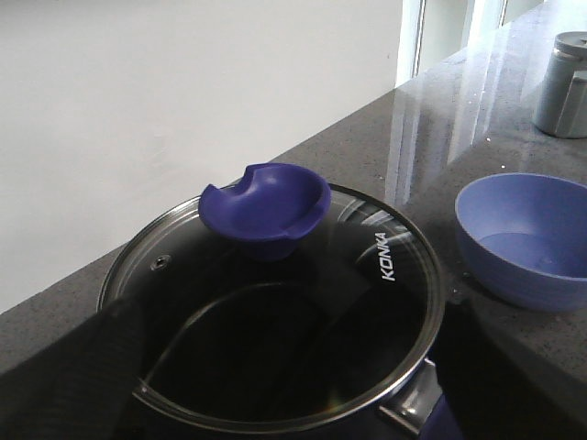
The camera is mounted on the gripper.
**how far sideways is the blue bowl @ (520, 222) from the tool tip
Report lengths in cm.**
right: 22.9cm

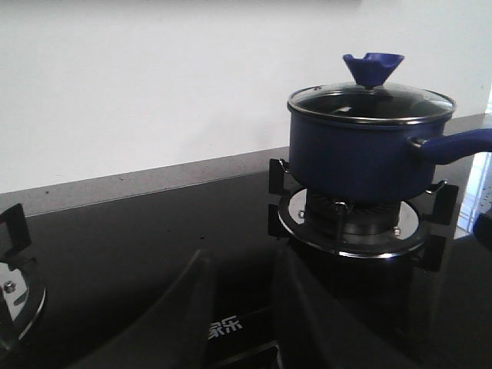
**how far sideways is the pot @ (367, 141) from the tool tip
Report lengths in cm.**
right: 11.3cm

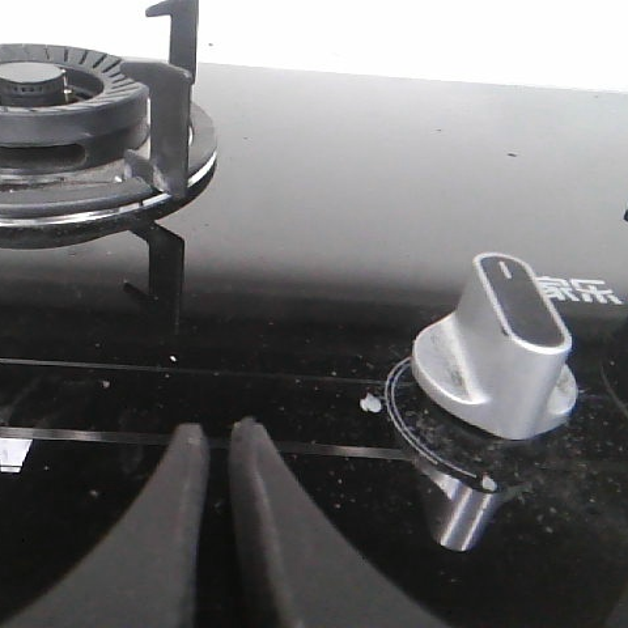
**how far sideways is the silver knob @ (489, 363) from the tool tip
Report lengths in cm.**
right: 6.9cm

